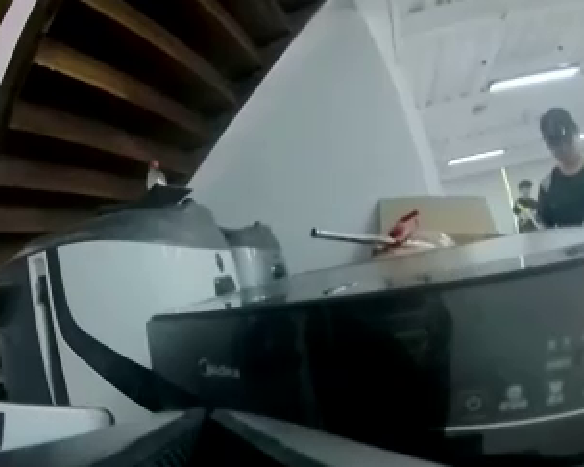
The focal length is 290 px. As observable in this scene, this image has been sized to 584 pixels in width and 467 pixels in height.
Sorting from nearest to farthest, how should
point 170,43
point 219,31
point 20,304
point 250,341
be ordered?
point 250,341
point 20,304
point 170,43
point 219,31

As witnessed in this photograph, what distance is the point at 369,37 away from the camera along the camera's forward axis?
172.9cm

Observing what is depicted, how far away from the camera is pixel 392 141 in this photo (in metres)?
1.689

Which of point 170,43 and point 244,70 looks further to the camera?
point 244,70

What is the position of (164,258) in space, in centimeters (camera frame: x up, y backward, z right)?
(-4.7, -53.2, -25.0)

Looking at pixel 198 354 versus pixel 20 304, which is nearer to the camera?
pixel 198 354

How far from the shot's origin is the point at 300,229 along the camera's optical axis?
176.9cm

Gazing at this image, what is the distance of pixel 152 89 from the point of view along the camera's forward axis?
1331 millimetres

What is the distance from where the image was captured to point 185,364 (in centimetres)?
24.1

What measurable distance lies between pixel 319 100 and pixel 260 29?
1.859 ft

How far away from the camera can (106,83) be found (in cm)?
104.0

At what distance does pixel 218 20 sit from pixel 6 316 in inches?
61.21

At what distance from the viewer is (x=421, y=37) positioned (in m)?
2.332

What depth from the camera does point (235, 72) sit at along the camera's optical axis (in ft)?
5.656

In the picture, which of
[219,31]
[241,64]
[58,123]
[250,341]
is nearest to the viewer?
[250,341]

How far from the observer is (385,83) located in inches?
67.19

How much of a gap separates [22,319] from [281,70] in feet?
6.275

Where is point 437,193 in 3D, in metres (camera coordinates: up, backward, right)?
(0.266, -1.887, 0.936)

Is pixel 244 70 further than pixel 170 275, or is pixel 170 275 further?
pixel 244 70

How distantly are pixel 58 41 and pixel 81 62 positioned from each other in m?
0.130

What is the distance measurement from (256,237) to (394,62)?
73.19 inches

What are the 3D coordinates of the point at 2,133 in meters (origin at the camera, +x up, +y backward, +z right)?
(0.441, -0.756, -1.081)

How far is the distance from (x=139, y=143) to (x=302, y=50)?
46.40 inches
